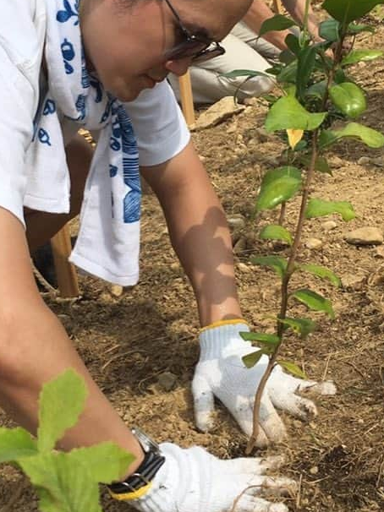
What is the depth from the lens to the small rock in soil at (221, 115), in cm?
380.9
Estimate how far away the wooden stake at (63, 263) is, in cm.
242.4
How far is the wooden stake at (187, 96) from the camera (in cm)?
379.5
